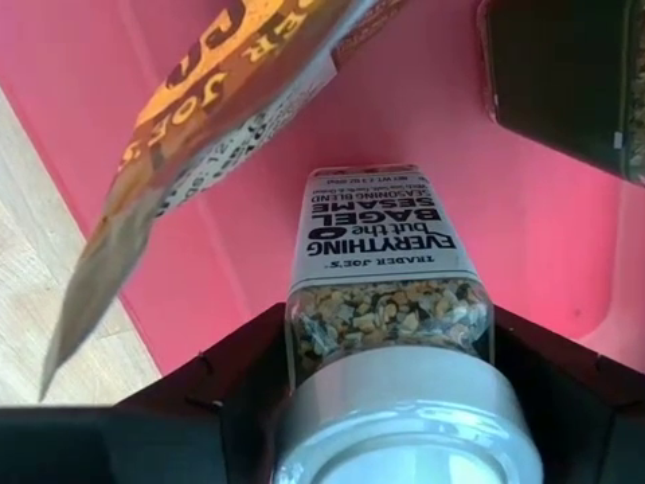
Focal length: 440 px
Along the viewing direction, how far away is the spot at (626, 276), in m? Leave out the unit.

0.191

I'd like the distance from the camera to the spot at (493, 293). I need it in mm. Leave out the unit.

199

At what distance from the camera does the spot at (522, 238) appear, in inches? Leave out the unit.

7.4

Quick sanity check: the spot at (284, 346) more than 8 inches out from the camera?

no

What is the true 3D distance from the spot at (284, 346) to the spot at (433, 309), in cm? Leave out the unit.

3.1

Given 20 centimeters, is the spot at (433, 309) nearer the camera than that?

yes

